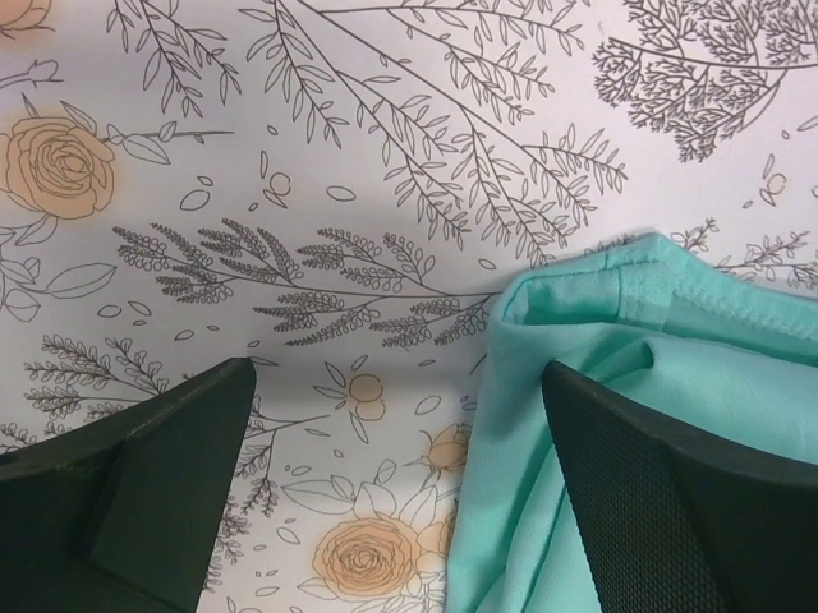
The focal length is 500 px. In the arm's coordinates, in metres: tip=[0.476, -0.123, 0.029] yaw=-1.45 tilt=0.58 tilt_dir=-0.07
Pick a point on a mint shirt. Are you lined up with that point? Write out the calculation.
Mint shirt: pixel (713, 350)
Spot straight below the gripper: (391, 360)
Gap right in the image: about 0.086 m
Gap up in the image: about 0.011 m
Image right, in the arm's axes = (cos(yaw), sin(yaw)) = (cos(-1.45), sin(-1.45)) = (0.121, -0.993)
Image up, in the arm's axes = (-sin(yaw), cos(yaw)) = (0.993, 0.121)
Move = gap right * image right + gap up * image up = 0.086 * (0.121, -0.993) + 0.011 * (0.993, 0.121) = (0.021, -0.084) m
Target = tip + move = (0.476, -0.123) + (0.021, -0.084) = (0.497, -0.207) m
Distance to move = sqrt(0.021^2 + (-0.084)^2) = 0.087 m
Lined up (within 0.02 m)? 0.087 >= 0.02, so no
